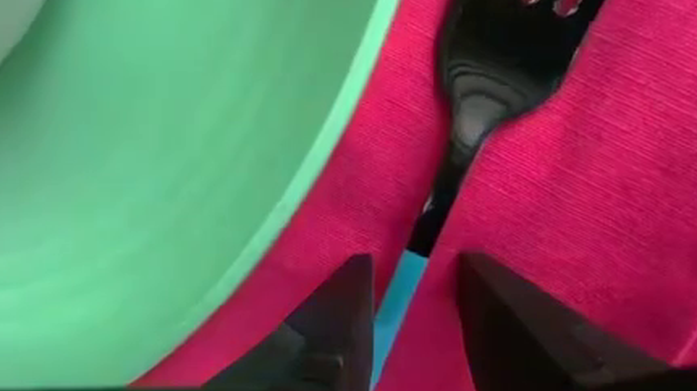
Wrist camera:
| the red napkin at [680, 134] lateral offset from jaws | right by 1.9 in |
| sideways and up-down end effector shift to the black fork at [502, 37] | right by 0.6 in and up by 1.9 in |
